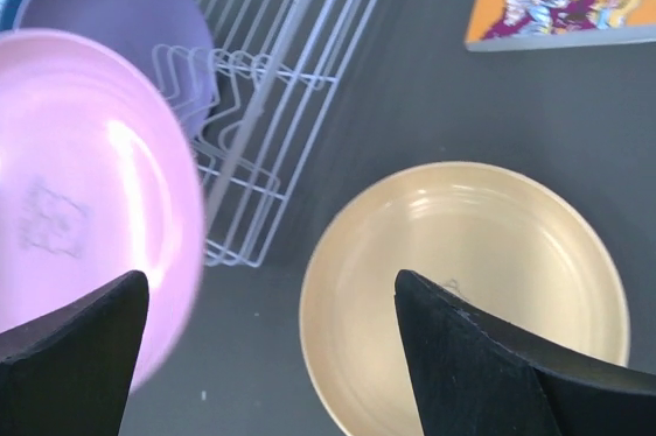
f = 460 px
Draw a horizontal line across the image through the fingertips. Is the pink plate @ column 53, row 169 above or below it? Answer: Above.
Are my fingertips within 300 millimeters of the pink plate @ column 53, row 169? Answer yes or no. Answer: Yes.
